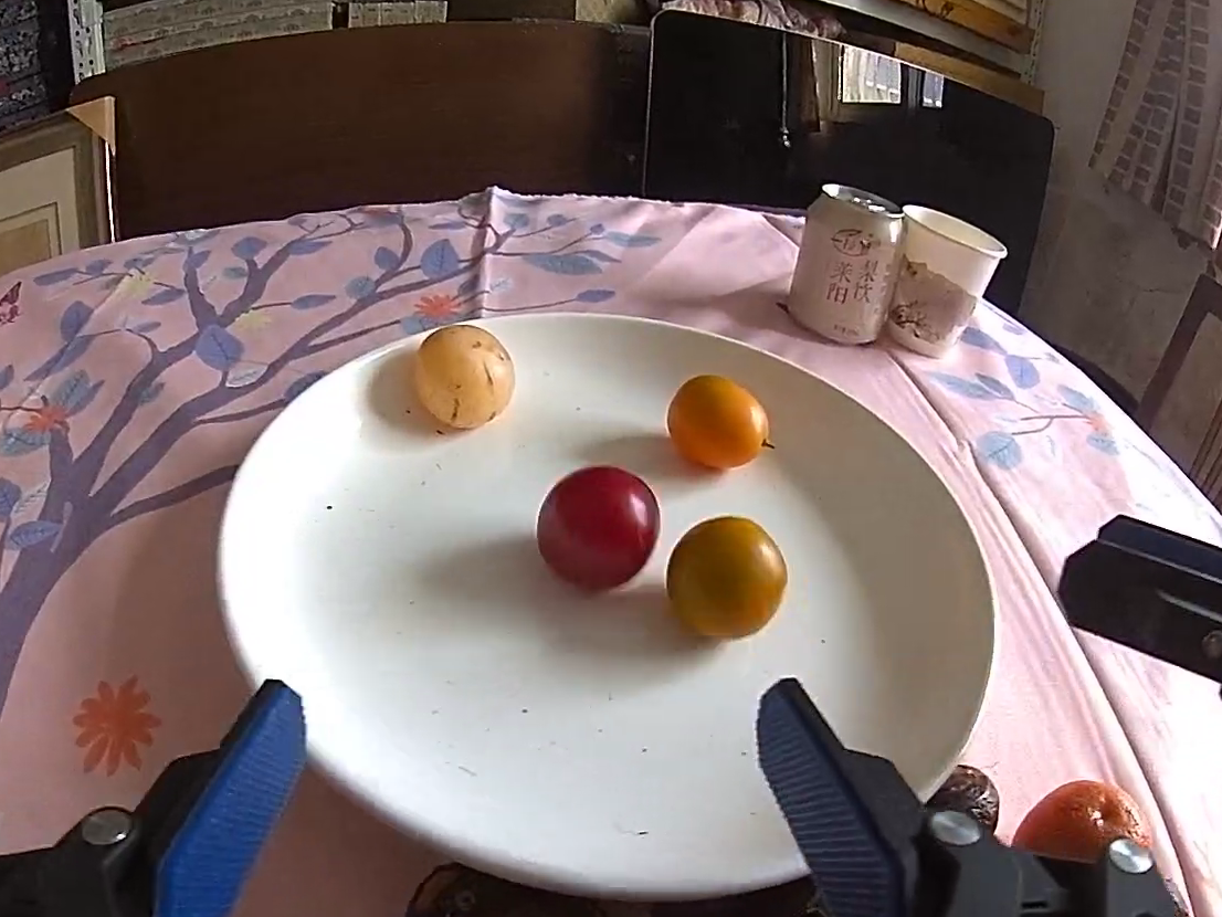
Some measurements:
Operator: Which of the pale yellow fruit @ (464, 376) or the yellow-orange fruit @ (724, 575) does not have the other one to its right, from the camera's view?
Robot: The yellow-orange fruit.
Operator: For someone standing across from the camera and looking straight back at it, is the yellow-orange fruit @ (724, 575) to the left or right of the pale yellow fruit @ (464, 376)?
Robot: Left.
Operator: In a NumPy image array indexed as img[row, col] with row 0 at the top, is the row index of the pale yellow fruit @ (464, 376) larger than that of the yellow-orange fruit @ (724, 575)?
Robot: No.
